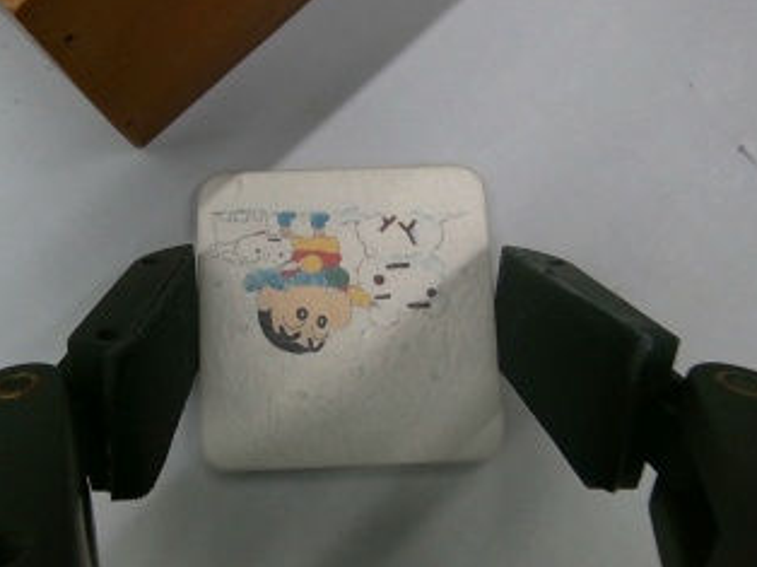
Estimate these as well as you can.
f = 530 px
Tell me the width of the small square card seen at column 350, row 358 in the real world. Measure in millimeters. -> A grasp on the small square card seen at column 350, row 358 requires a jaw opening of about 52 millimeters.
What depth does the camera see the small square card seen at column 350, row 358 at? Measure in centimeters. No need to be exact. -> The estimated depth of the small square card seen at column 350, row 358 from the camera is 9 centimeters.
